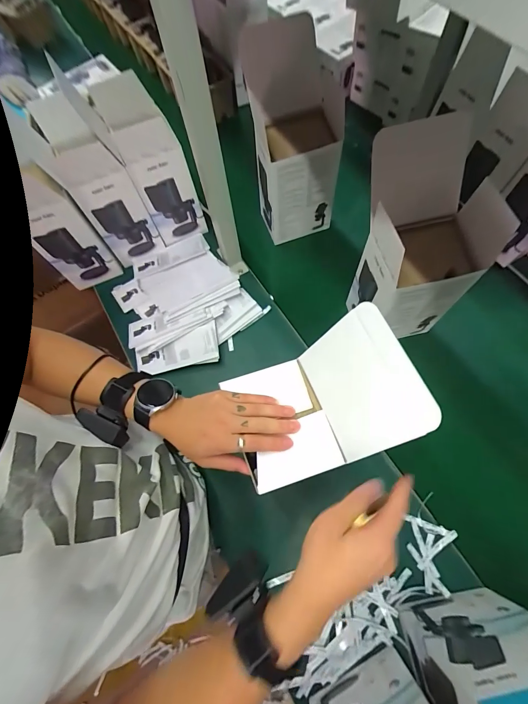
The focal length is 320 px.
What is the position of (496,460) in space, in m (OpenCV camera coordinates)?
(0.479, 0.224, 0.653)

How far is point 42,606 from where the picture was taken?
8.75 inches

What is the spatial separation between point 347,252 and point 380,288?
1.134 feet

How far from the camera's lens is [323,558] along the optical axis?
0.931 feet

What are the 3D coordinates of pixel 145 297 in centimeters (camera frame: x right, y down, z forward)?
(-27.8, -12.8, 74.5)

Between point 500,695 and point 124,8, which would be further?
point 124,8

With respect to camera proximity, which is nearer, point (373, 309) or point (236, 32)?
point (373, 309)

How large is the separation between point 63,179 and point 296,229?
1.600 feet

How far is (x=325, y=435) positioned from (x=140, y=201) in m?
0.600

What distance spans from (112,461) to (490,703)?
432 millimetres

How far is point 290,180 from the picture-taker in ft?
2.121

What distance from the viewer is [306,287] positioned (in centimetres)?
93.8

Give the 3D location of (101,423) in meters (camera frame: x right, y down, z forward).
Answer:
(-0.200, 0.088, 0.391)

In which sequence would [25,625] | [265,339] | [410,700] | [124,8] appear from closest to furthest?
[25,625] < [410,700] < [265,339] < [124,8]

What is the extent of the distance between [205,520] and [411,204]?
590 millimetres

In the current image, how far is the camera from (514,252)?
0.687 meters

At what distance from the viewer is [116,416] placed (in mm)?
404

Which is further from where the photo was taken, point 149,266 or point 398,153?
point 149,266

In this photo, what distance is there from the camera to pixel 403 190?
19.15 inches

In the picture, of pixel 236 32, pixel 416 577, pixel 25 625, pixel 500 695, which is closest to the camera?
pixel 25 625

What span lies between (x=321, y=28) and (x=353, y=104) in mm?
228

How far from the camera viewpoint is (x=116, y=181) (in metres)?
0.607

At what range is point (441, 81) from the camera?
2.318 feet
